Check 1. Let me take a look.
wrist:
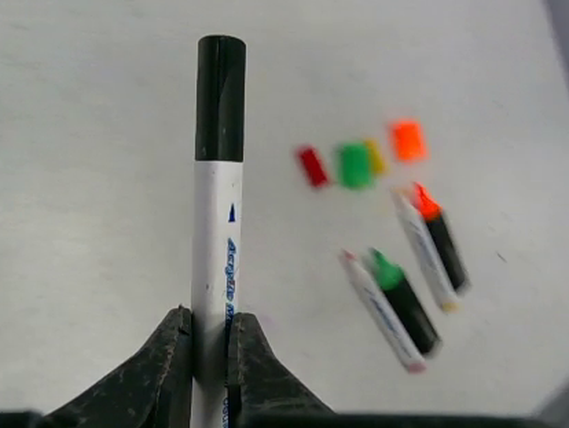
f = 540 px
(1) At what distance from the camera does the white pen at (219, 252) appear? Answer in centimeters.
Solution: 13.5cm
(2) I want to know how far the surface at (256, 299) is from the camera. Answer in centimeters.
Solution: 33.2cm
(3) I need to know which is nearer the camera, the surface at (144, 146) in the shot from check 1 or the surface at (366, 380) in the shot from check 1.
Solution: The surface at (144, 146) in the shot from check 1
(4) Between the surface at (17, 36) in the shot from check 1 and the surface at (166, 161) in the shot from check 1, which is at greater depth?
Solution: The surface at (166, 161) in the shot from check 1
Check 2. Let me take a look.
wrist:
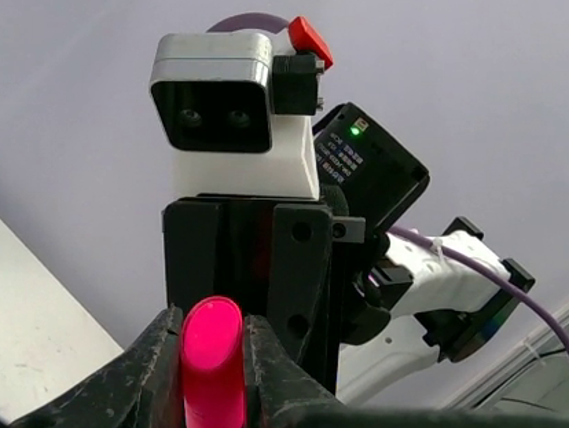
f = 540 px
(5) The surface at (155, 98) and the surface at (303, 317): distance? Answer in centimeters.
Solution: 9.3cm
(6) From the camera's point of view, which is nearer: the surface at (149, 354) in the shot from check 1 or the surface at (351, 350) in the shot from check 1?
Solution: The surface at (149, 354) in the shot from check 1
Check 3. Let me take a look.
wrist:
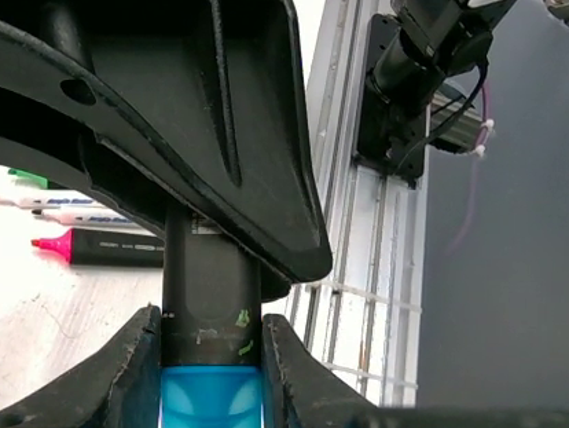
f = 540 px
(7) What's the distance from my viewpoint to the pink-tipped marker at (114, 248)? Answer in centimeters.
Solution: 37.4cm
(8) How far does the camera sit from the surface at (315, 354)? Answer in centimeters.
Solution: 40.8cm
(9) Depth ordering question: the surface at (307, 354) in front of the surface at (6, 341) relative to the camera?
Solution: Yes
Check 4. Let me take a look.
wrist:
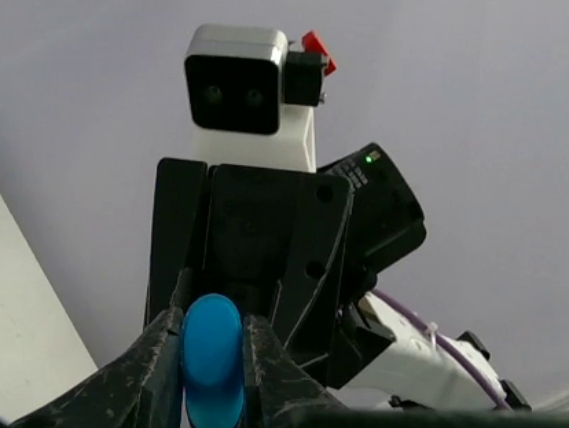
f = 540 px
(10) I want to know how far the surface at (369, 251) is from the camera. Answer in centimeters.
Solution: 32.3cm
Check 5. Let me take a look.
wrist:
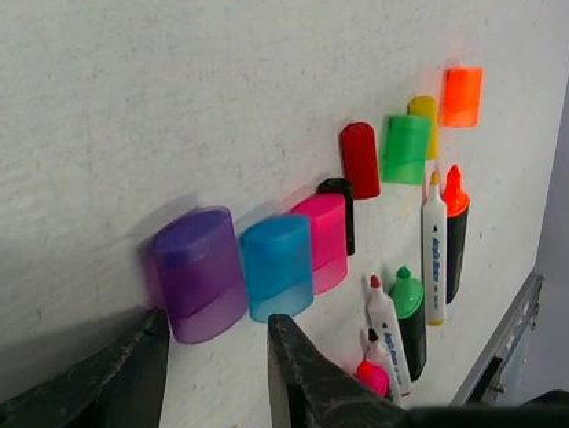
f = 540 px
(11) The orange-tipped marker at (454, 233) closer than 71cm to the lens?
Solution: Yes
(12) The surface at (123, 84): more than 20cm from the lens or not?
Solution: No
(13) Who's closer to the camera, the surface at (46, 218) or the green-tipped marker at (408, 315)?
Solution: The surface at (46, 218)
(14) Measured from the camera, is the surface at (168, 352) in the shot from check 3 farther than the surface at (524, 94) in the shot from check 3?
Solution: No
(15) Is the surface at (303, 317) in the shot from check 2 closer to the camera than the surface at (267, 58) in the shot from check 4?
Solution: Yes
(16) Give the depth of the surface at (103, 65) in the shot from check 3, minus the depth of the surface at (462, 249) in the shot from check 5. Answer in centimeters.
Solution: -21.3cm
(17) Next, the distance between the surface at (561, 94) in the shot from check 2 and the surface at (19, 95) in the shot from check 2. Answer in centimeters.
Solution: 78.8cm
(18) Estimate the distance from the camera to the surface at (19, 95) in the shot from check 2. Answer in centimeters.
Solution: 78.8cm
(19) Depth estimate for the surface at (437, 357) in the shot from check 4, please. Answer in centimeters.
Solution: 43.0cm
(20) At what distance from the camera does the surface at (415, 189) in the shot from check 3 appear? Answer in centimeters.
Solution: 52.2cm
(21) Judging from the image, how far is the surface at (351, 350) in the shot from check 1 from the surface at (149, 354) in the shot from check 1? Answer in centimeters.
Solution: 28.7cm
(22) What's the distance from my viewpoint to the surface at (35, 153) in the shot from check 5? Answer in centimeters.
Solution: 10.9cm
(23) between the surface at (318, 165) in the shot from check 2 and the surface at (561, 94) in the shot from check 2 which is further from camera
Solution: The surface at (561, 94) in the shot from check 2
